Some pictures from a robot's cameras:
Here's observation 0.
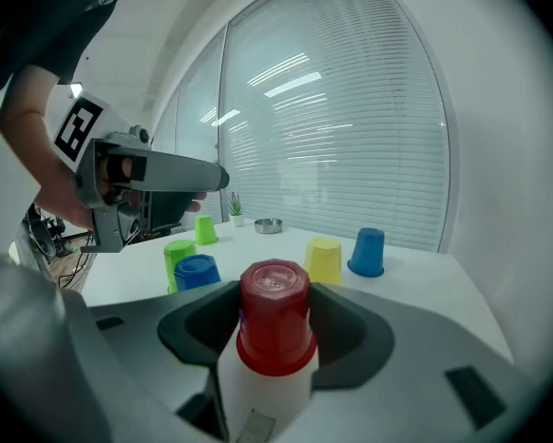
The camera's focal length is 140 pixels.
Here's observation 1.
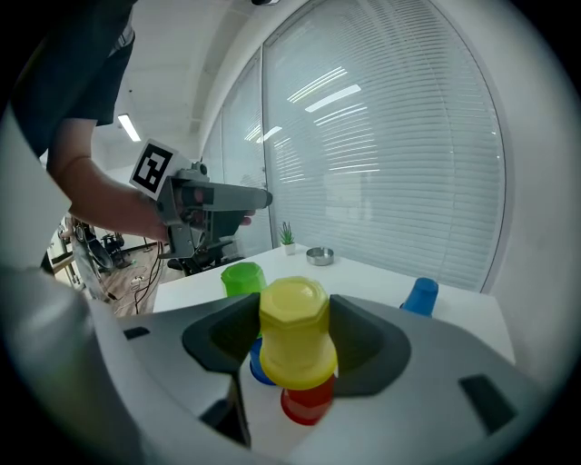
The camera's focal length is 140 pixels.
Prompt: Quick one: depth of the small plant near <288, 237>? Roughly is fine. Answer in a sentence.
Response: Measured from the camera, the small plant near <288, 237> is 543 millimeters away.

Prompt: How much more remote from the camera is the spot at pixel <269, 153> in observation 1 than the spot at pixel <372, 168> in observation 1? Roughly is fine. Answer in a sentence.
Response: The depth of the spot at pixel <269, 153> in observation 1 exceeds that of the spot at pixel <372, 168> in observation 1 by 374 millimeters.

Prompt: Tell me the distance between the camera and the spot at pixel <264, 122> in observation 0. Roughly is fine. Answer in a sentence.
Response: The spot at pixel <264, 122> in observation 0 appears at a camera distance of 563 millimeters.

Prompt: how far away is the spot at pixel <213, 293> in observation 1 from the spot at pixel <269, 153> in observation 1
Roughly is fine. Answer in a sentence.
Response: The Euclidean distance from the spot at pixel <269, 153> in observation 1 to the spot at pixel <213, 293> in observation 1 measures 788 millimeters.

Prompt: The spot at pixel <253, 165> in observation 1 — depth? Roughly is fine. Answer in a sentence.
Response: The spot at pixel <253, 165> in observation 1 appears at a camera distance of 916 millimeters.

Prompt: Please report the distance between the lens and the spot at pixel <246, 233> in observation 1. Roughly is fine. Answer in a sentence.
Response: From the lens, the spot at pixel <246, 233> in observation 1 is about 1273 millimeters away.

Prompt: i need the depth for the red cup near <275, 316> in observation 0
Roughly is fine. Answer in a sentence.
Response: The distance from the camera to the red cup near <275, 316> in observation 0 comes out to 76 millimeters.

